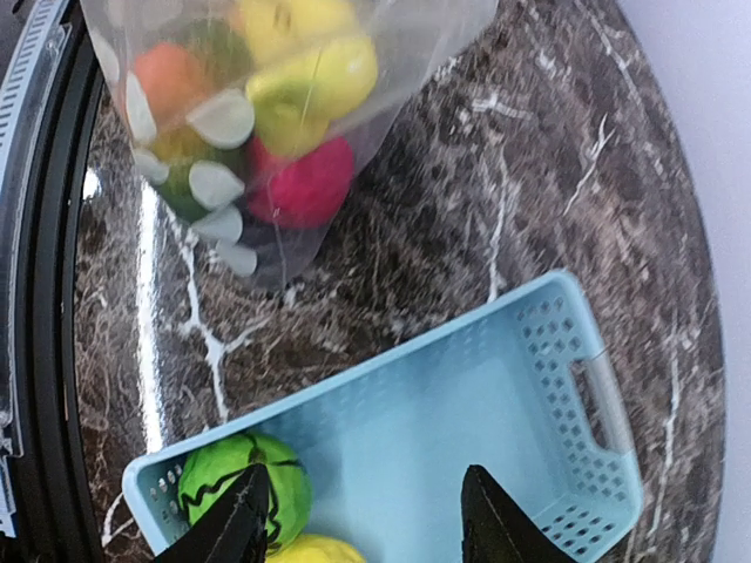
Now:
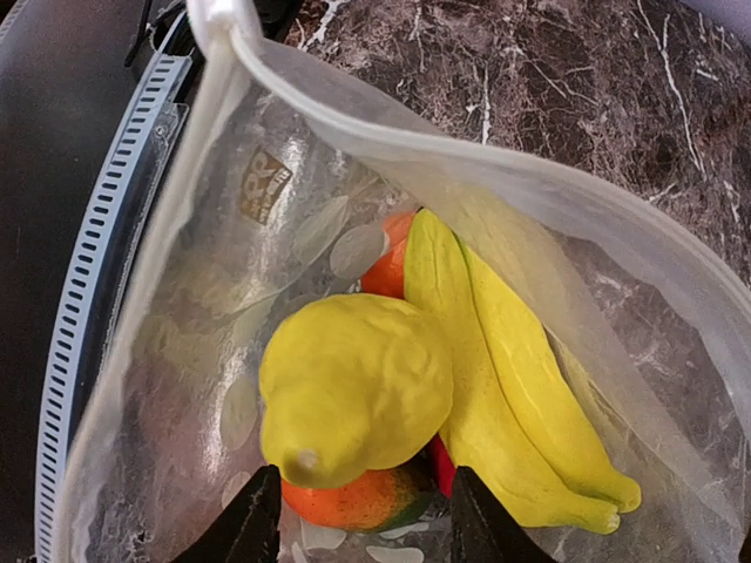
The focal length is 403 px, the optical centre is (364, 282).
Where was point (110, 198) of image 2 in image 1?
[12, 104]
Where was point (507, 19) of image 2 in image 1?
out of view
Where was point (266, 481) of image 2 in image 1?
on the gripper
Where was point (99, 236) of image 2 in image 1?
[4, 133]
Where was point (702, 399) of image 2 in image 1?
[560, 133]
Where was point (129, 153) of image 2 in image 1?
[25, 69]
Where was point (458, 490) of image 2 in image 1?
on the gripper
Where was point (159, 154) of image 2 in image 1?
[51, 60]
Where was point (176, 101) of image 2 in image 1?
[60, 25]
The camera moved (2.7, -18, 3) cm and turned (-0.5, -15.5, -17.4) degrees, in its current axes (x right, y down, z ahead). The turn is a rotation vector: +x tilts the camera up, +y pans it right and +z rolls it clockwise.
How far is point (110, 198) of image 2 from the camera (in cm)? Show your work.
In image 1: (12, 104)
Lens distortion: too large to triangulate
Depth ≈ 29.1 cm
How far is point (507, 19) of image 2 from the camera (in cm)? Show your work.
In image 1: out of view, so can't triangulate
Depth ≈ 31.4 cm
